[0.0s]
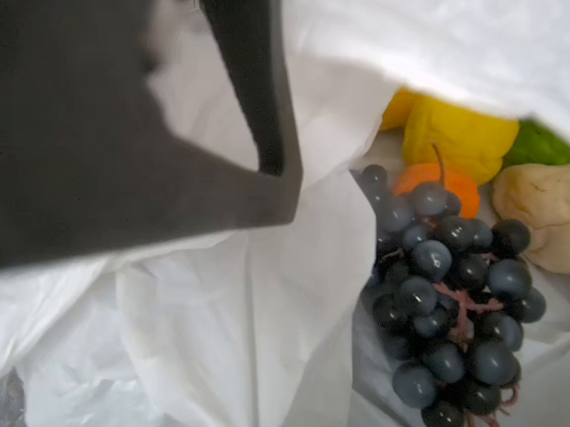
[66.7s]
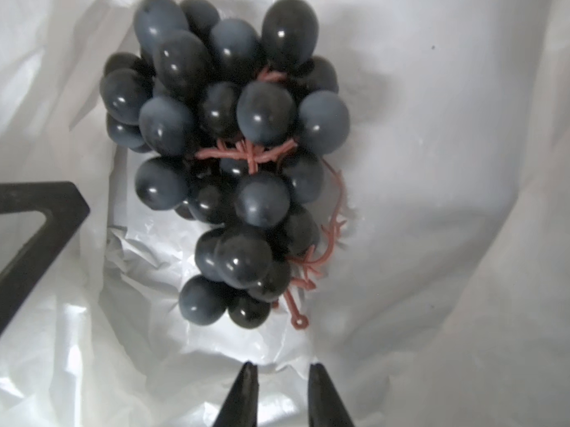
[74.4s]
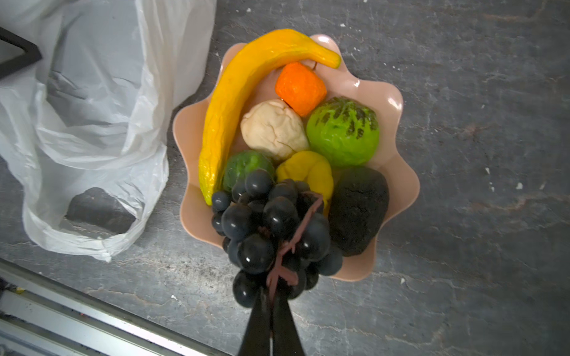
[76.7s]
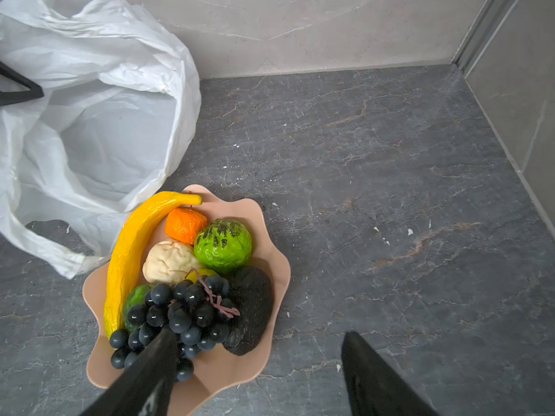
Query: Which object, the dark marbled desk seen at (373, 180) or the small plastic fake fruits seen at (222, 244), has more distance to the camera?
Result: The dark marbled desk.
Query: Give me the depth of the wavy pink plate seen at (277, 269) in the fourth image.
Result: 28.5 cm.
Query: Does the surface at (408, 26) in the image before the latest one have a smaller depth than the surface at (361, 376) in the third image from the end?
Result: Nope.
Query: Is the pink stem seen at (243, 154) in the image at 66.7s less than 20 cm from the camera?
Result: Yep.
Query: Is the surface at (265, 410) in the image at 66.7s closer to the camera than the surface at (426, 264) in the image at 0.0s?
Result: Yep.
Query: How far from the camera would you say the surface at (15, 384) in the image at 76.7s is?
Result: 28.3 cm.
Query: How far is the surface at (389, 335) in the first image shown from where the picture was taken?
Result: 20.6 cm.
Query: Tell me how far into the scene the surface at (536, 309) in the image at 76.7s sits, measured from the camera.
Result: 31.4 cm.
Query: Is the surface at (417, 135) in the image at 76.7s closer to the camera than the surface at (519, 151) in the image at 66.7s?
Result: Nope.
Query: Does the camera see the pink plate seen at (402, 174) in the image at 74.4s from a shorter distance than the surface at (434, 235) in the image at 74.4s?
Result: Yep.
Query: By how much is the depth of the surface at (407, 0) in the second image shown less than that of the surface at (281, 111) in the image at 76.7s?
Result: 38.5 cm.
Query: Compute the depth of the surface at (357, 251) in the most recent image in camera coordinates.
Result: 35.5 cm.
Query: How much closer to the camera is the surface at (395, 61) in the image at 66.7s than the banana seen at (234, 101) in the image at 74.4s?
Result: 8.7 cm.
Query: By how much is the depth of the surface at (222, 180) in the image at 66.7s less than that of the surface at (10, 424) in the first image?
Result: 5.6 cm.
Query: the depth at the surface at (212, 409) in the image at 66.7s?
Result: 14.2 cm.
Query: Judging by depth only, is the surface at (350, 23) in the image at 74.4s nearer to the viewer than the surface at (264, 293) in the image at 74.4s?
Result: Nope.
